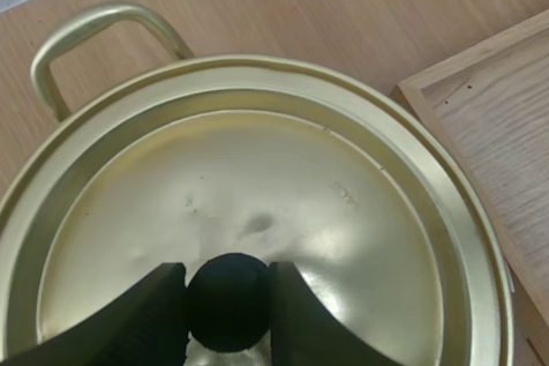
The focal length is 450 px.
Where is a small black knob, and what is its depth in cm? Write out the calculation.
Pixel: (230, 306)
Endpoints: (228, 254), (228, 352)
Span in pixels = 352 - 254 = 98 px
True span ≈ 2.6 cm
Depth = focal length * true span / span in pixels = 450 * 2.6 / 98 = 11.9 cm
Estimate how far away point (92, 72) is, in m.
0.241
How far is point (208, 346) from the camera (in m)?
0.121
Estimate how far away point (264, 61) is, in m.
0.159
